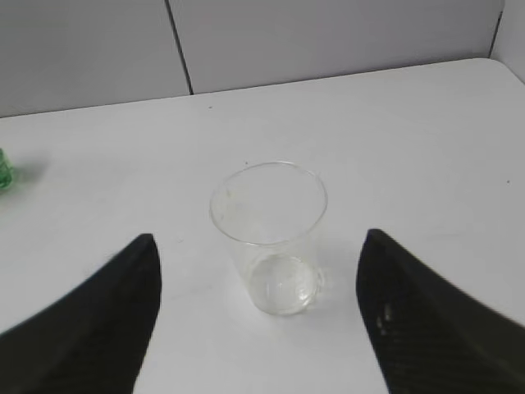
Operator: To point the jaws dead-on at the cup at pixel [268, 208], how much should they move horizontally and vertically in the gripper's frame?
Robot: Right by 0.009 meters, down by 0.070 meters.
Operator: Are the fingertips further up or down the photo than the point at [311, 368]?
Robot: Up.
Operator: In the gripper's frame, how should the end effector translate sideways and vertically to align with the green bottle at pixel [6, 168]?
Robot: Left by 0.268 meters, down by 0.094 meters.
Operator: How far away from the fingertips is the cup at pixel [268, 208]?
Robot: 0.181 meters.
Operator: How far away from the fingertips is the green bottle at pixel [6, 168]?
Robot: 0.422 meters.
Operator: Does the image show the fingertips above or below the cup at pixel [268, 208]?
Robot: Below.
